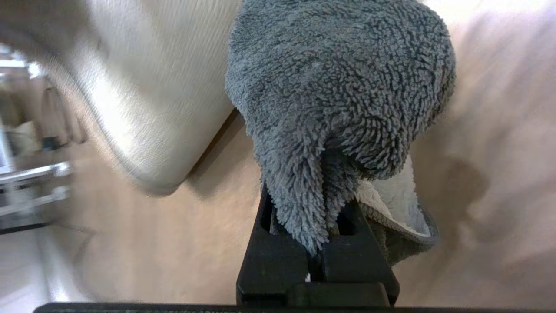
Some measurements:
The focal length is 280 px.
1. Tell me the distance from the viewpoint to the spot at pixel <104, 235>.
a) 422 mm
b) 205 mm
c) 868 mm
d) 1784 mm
c
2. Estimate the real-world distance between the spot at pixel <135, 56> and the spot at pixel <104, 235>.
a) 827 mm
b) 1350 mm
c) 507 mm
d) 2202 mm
a
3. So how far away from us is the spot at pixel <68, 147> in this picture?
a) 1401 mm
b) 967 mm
b
